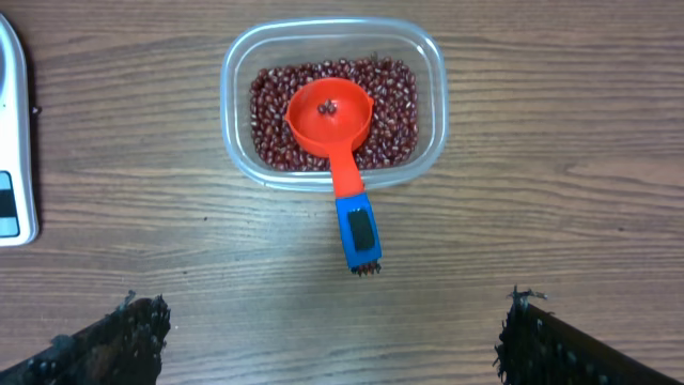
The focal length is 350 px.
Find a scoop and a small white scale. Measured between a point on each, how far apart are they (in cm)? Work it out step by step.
Scoop: pixel (331, 134), depth: about 27.0 cm
Small white scale: pixel (17, 208), depth: about 28.4 cm
Gap in the image plane: about 26.6 cm
Depth gap = 28.4 - 27.0 = 1.4 cm
Distance = sqrt(gap in the image plane^2 + depth gap^2) = sqrt(26.6^2 + 1.4^2) = 26.6 cm
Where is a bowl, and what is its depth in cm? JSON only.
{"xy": [281, 43], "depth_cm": 25.4}
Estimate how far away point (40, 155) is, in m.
0.30
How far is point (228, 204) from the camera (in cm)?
30.9
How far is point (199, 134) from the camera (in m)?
0.31
